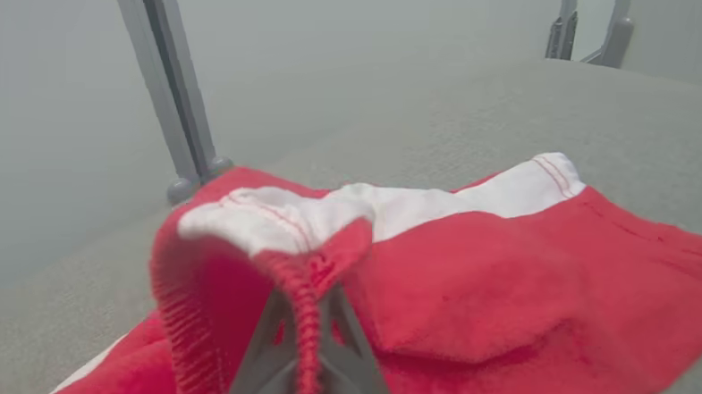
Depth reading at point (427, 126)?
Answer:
Roughly 45.7 cm.
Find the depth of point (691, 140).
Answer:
Somewhere near 39.4 cm.
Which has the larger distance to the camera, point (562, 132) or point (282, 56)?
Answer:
That would be point (282, 56).
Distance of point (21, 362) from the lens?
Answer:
I'd estimate 22.1 cm.
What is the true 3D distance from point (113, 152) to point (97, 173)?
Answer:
Approximately 3.3 cm.
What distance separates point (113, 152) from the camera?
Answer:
Looks like 52.8 cm.
